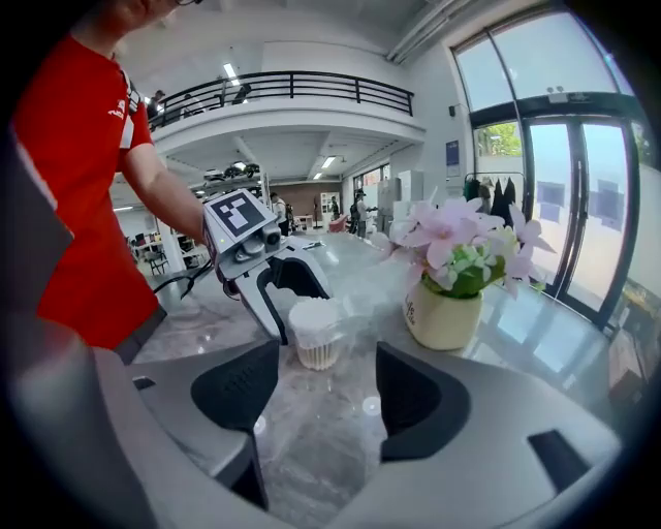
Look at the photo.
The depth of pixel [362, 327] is 218 mm.
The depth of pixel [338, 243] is 691 mm.
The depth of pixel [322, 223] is 5430 mm.
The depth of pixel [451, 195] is 2019 mm.
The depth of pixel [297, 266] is 204 mm.
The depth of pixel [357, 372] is 152 mm.
